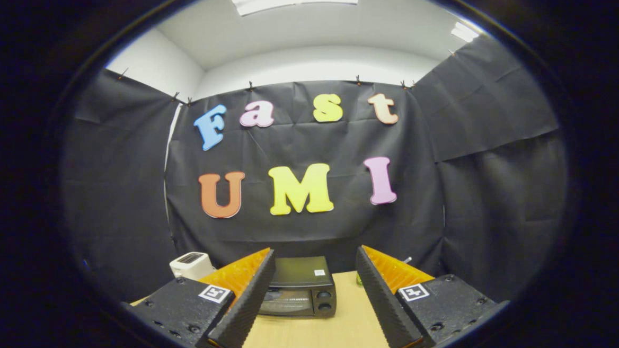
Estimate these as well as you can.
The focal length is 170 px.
How far do you reckon the small white appliance @ 192,264 is from the toaster oven @ 299,289? Measure in centimetres. Reply in plain English.

Straight-line distance, the small white appliance @ 192,264 to the toaster oven @ 299,289: 48.6 cm.

Which is farther out, the spot at pixel 336,124 or the small white appliance @ 192,264? Use a full sentence.

Of the spot at pixel 336,124 and the small white appliance @ 192,264, the camera is farther from the spot at pixel 336,124.

Tell me the distance between the camera and the toaster oven @ 299,289. Measure in centimetres. Use a full sentence.

The distance from the camera to the toaster oven @ 299,289 is 35.6 cm.

How far away from the viewer does the spot at pixel 353,95 sit? Measure in centimetres. Use a full sentence.

Relative to the camera, the spot at pixel 353,95 sits at a depth of 120.4 cm.

If you measured straight from the spot at pixel 233,250 to the spot at pixel 224,70 with a ruler, what would you get? Measure in centimetres. Use a full sentence.

The segment joining the spot at pixel 233,250 and the spot at pixel 224,70 has a length of 194.0 cm.

depth of the spot at pixel 224,70 relative to the spot at pixel 233,250, how much more
Measure in centimetres. Use a full sentence.

Relative to the spot at pixel 233,250, the spot at pixel 224,70 is further back by 51.3 cm.

What is the direct line distance between the spot at pixel 279,76 and the spot at pixel 336,124? Measure in centimetres. Use a full sentence.

In the real scene, the spot at pixel 279,76 and the spot at pixel 336,124 are separated by 77.2 cm, point to point.

From the camera's point of view, how much farther is the spot at pixel 279,76 than the spot at pixel 282,179? Measure in centimetres. Use a full sentence.

In this image, the spot at pixel 279,76 is behind the spot at pixel 282,179 by roughly 26.6 cm.

